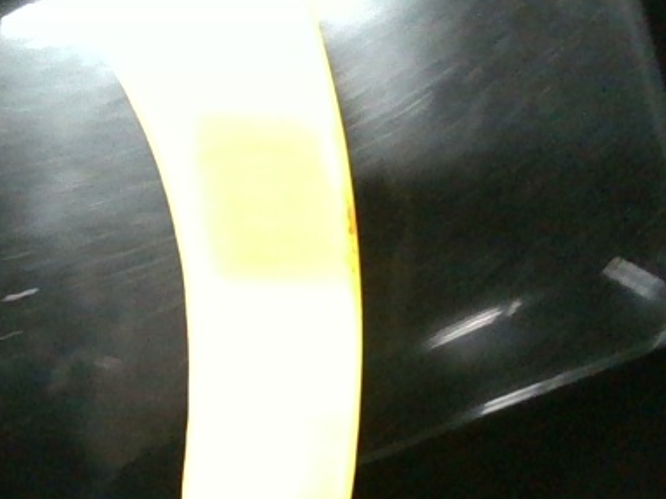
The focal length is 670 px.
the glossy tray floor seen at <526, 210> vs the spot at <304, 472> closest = the spot at <304, 472>
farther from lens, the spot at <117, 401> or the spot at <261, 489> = the spot at <117, 401>
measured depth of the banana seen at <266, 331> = 123 mm
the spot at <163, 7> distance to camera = 112 mm
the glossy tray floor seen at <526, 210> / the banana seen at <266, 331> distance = 146 mm
